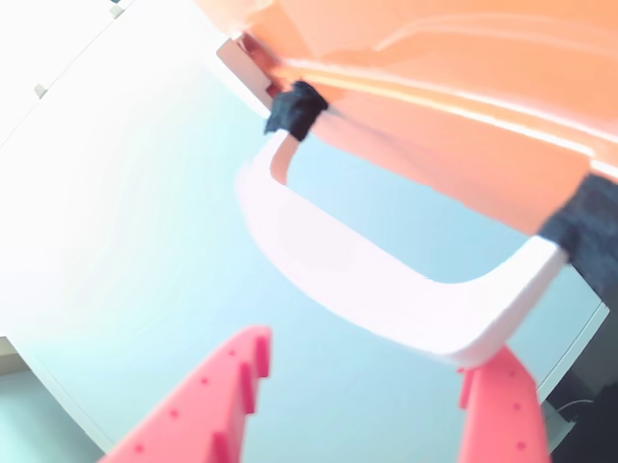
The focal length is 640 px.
[request] How far is point x=1, y=224 from me, looking through this camera, in meters?
[reply] 0.415
